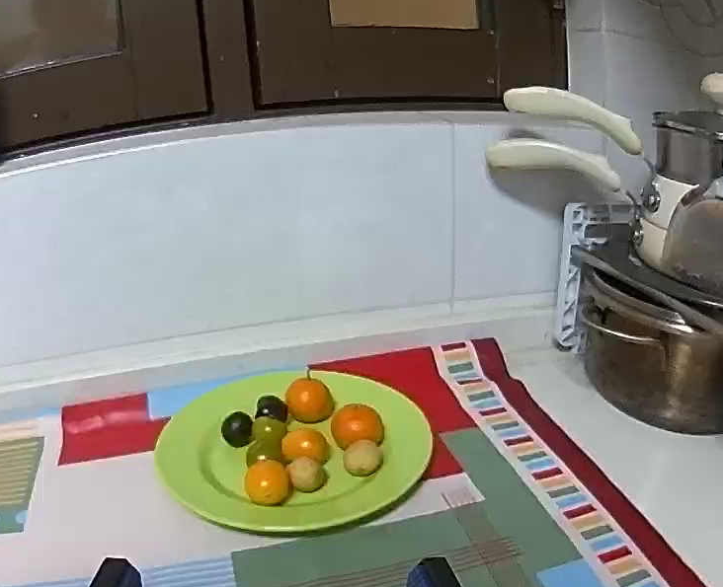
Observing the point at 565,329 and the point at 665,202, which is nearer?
the point at 665,202

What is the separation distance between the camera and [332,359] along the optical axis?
1.945 feet

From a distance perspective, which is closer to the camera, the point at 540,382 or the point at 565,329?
the point at 540,382

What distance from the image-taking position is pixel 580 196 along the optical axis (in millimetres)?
635

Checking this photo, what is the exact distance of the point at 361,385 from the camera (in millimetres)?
549

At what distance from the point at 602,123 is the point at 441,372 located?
0.934 feet

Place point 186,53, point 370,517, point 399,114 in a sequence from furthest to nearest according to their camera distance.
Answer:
1. point 399,114
2. point 186,53
3. point 370,517

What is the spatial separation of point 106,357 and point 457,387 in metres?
0.337

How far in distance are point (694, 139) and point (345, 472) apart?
1.356 feet

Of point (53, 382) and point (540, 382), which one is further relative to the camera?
point (540, 382)

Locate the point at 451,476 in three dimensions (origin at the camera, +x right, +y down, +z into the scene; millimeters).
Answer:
(72, 138, 451)

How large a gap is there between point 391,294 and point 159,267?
0.227 m

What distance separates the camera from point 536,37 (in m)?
0.632

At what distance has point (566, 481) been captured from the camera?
1.446ft

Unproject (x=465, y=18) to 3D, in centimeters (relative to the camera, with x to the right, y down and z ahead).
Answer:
(12.2, -30.8, 62.2)

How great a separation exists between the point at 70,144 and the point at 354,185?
0.274 m

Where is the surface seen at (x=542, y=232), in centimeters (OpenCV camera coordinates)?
(19.5, -7.0, 63.7)

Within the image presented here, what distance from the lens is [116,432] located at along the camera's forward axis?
50.1 centimetres

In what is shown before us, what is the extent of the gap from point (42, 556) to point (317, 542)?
0.648 ft

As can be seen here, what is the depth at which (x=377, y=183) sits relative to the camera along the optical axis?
1.865ft

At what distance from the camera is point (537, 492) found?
430mm

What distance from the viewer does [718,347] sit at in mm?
461

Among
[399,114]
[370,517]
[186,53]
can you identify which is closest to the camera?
[370,517]
